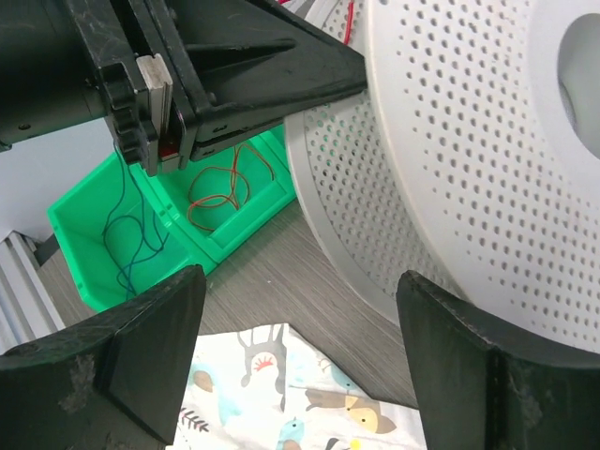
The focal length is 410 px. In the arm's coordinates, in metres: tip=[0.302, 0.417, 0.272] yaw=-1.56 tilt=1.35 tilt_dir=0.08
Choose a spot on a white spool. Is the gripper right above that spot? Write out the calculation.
White spool: pixel (547, 155)
Going straight down, the gripper lands at: (386, 369)
Error right in the image ≈ 0.085 m
Error up in the image ≈ 0.023 m
Image right, in the arm's axes = (cos(yaw), sin(yaw)) = (cos(-1.56), sin(-1.56)) = (0.011, -1.000)
Image up, in the arm's axes = (-sin(yaw), cos(yaw)) = (1.000, 0.011)
Move = error right × image right + error up × image up = 0.085 × (0.011, -1.000) + 0.023 × (1.000, 0.011) = (0.024, -0.085) m
Goal = tip + move = (0.302, 0.417) + (0.024, -0.085) = (0.326, 0.332) m
Length of the move = √(0.024² + (-0.085)²) = 0.088 m
Lined up (within 0.02 m)? 0.088 ≥ 0.02, so no
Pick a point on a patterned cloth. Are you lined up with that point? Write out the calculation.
Patterned cloth: pixel (272, 398)
Going straight down, the gripper lands at: (386, 369)
Error right in the image ≈ -0.105 m
Error up in the image ≈ -0.023 m
Image right, in the arm's axes = (cos(yaw), sin(yaw)) = (cos(-1.56), sin(-1.56)) = (0.011, -1.000)
Image up, in the arm's axes = (-sin(yaw), cos(yaw)) = (1.000, 0.011)
Move = error right × image right + error up × image up = -0.105 × (0.011, -1.000) + (-0.023) × (1.000, 0.011) = (-0.024, 0.105) m
Goal = tip + move = (0.302, 0.417) + (-0.024, 0.105) = (0.278, 0.522) m
Length of the move = √((-0.024)² + 0.105²) = 0.108 m
Lined up (within 0.02 m)? 0.108 ≥ 0.02, so no
